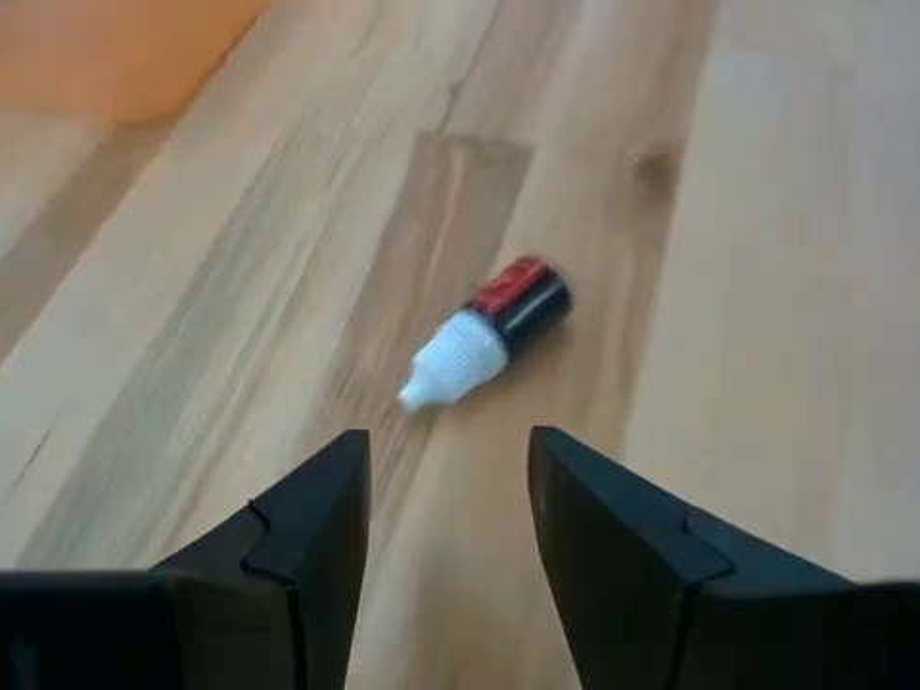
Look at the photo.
Calculate the end-effector-frame translation, excluding approach, that aligns the gripper with the small vial. I need it in millimeters.
right: 18 mm / up: 15 mm
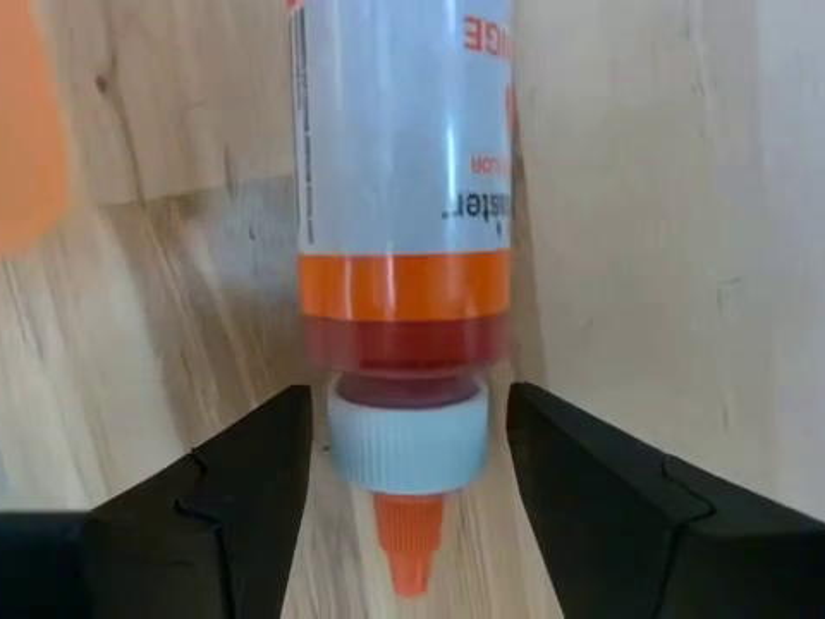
Calculate the end-effector-frame translation, excluding approach, that aligns the gripper with the orange-labelled bottle at pixel (403,71). I need it in millimeters.
left: 4 mm / up: 61 mm
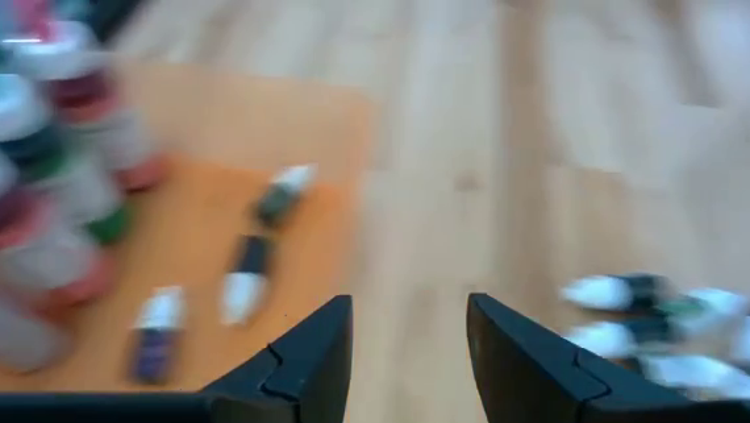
Calculate the end-effector-frame translation, excluding approach, that aligns the gripper with the small vial at pixel (62,59). I need it in millimeters.
left: 154 mm / up: 68 mm
